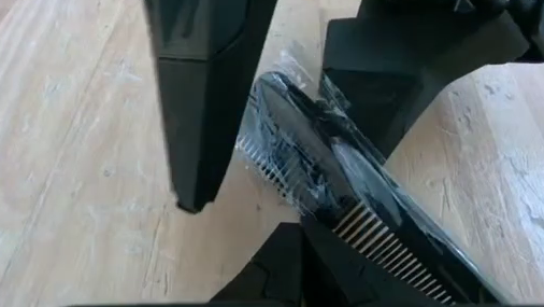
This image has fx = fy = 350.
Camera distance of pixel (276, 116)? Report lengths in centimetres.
About 10.6 centimetres.
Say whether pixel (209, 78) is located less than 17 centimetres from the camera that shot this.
Yes.
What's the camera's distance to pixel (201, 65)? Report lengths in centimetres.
About 6.5 centimetres.
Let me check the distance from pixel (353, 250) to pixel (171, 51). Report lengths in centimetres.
About 5.7 centimetres.
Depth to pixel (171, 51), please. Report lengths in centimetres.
About 6.6 centimetres.
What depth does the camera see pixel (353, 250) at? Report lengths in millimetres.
About 79 millimetres.
